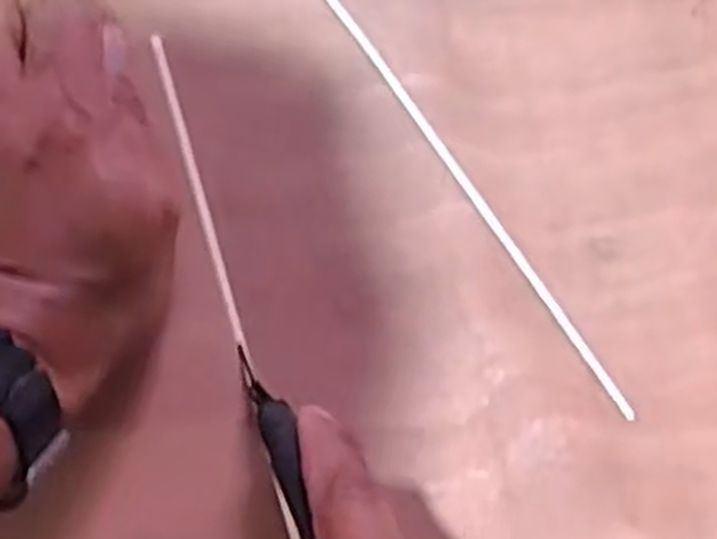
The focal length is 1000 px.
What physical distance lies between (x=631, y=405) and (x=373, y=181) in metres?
0.130

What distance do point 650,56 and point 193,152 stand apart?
18.4cm

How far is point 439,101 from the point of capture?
385 millimetres

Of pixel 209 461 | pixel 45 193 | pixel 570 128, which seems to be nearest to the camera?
pixel 45 193

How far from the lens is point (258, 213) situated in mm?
373

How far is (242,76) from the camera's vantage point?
1.231 ft

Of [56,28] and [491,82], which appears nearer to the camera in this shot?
[56,28]

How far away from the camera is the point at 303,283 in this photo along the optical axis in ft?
1.232

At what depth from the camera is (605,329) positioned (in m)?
0.385

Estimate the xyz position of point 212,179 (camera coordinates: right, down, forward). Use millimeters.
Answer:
(-54, -33, 371)

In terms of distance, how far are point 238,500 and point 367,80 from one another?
0.161 meters

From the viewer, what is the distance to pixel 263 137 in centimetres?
37.4

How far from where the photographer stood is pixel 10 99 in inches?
12.05

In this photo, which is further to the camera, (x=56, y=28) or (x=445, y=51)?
(x=445, y=51)

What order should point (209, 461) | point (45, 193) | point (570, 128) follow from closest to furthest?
1. point (45, 193)
2. point (209, 461)
3. point (570, 128)

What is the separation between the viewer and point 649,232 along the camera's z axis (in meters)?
0.388

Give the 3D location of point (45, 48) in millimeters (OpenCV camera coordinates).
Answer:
(-98, -69, 312)

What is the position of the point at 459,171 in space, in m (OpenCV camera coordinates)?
(0.039, -0.038, 0.380)

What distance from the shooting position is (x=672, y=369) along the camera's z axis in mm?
386

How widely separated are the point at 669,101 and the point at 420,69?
0.100 meters

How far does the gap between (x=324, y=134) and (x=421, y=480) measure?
0.441 feet

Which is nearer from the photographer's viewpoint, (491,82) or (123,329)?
(123,329)

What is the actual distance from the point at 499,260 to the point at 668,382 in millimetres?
80
